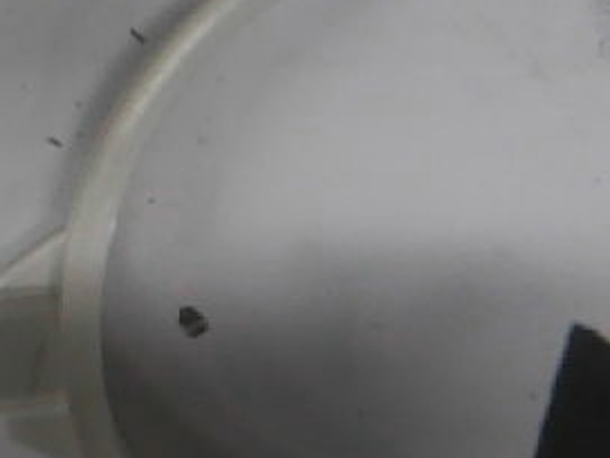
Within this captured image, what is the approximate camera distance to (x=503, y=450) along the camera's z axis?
0.189 metres

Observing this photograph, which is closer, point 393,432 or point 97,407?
point 97,407

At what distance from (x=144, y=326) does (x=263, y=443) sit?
2.7 cm

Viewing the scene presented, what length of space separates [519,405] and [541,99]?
0.163 feet

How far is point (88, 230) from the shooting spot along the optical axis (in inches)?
6.02

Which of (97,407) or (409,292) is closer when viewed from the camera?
(97,407)

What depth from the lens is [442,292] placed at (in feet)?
0.603

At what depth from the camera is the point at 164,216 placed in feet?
0.565

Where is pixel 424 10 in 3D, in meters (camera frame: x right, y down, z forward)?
(0.019, -0.035, 0.179)

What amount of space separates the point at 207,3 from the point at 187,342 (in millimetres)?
54

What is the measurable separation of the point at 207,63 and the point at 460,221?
48 mm

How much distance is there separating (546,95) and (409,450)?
0.201 ft

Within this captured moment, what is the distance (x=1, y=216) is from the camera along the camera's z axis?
16.6 centimetres

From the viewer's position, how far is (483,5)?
0.593 ft

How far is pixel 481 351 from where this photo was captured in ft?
0.611

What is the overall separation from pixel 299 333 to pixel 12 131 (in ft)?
0.183

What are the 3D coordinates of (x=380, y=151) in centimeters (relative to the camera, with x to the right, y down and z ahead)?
(1.2, -1.2, 17.9)

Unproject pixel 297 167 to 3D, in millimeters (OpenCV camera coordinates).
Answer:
(-1, -10, 176)

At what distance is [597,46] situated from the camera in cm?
18.6

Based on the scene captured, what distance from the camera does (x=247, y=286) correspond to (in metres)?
0.176
